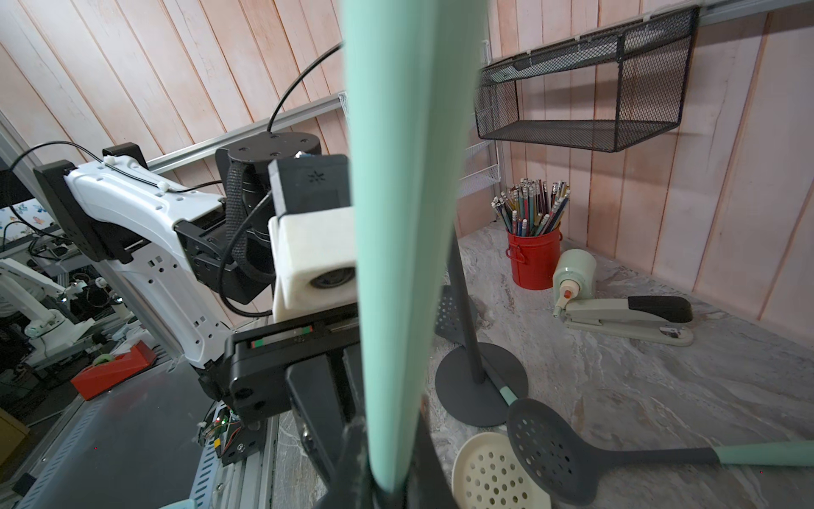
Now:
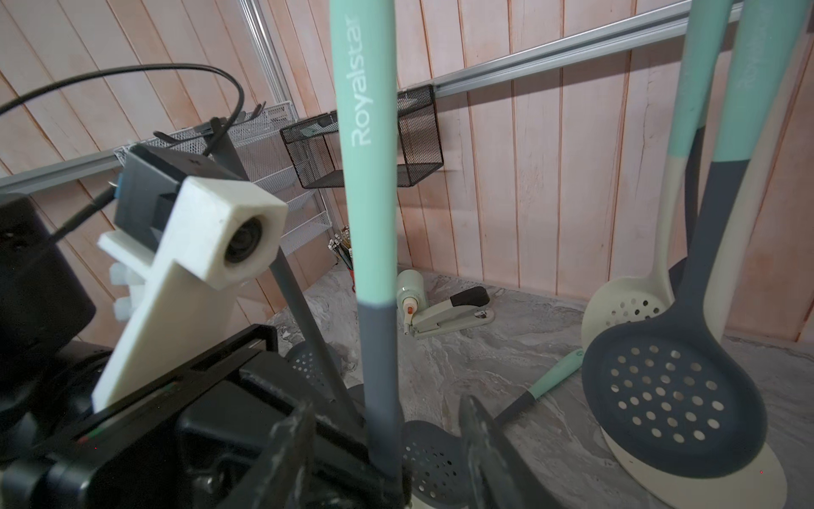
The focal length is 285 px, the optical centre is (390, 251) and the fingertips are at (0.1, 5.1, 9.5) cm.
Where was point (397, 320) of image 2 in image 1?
[547, 299]
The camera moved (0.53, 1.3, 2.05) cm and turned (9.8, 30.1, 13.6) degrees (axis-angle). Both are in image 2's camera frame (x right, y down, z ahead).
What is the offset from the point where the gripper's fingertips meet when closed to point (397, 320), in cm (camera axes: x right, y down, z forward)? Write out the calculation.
Match in image 1: (547, 299)
Lens distortion: small
Without the rotation = (547, 299) rotated by (-9.8, -30.1, -13.6) degrees = (398, 323)
Shift in y = 323 - 320 = 3 px, too small to triangulate
Depth ≈ 8.4 cm
Right of the camera = (x - centre x) · depth / focal length = (397 - 390) · 8.4 / 285 = 0.2 cm
Down from the camera = (y - centre y) · depth / focal length = (320 - 251) · 8.4 / 285 = 2.0 cm
Offset = (right, down, depth) - fingertips = (0.2, 2.0, 8.4) - (0.1, 5.1, 9.5) = (0.1, -3.1, -1.1) cm
Between the fingers? no
